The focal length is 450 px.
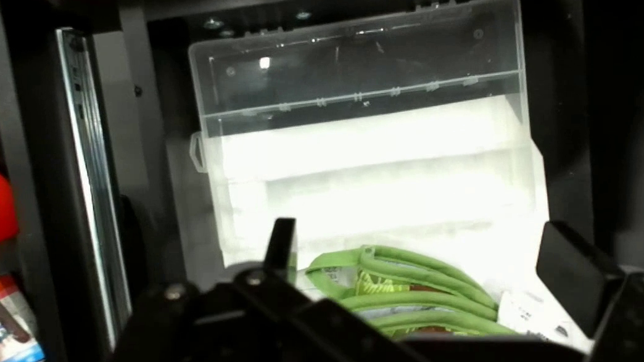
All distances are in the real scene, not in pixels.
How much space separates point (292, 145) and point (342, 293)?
10.4 centimetres

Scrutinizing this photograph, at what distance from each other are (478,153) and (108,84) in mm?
256

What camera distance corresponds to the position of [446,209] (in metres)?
0.306

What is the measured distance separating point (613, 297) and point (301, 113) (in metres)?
0.221

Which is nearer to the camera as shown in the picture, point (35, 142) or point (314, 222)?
point (35, 142)

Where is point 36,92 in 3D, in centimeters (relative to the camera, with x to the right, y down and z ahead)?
(-16.4, -5.1, 26.7)

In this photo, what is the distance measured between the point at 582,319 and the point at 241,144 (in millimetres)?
232

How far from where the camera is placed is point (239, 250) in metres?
0.313

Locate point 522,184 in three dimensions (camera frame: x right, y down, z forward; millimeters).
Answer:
(135, 2, 299)

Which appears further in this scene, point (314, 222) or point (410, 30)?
point (314, 222)

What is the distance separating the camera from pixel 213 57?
0.287 m

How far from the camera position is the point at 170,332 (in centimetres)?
9.3

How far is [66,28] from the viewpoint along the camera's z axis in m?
0.292

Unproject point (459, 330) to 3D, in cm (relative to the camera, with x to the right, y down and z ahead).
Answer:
(8.0, 8.8, 26.1)

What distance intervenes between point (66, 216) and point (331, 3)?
0.203 meters

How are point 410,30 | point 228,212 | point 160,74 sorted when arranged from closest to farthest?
1. point 160,74
2. point 410,30
3. point 228,212

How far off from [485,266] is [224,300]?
0.239 meters

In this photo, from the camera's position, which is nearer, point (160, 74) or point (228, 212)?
point (160, 74)

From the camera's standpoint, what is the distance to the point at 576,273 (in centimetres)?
13.4

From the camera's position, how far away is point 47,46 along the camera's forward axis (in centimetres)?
28.1

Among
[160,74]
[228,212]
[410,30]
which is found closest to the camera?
[160,74]

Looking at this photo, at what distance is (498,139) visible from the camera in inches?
11.67

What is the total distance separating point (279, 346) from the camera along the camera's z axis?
0.316 feet
